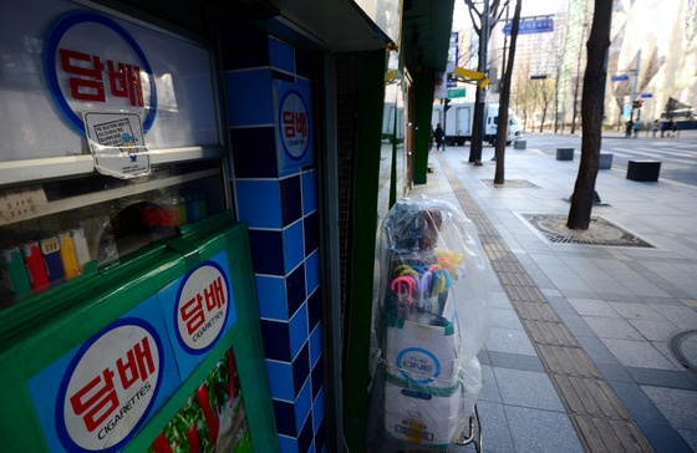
From one end to the other, the drain grate located at [584, 237] is roughly 125.5 centimeters.
When the circular 담배 sign located at [97, 69] and the drain grate located at [584, 237] are compared by camera distance, the farther is the drain grate.
The true width of the circular 담배 sign located at [97, 69] is 29.1 centimeters.
The white notice sign located at [117, 143] has a depth from the camera of 95.0 centimeters.
Edge to edge, the white notice sign located at [117, 143] spans 12.6 centimeters.
The circular 담배 sign located at [97, 69] and the white notice sign located at [117, 143] are 16.1 centimeters apart.
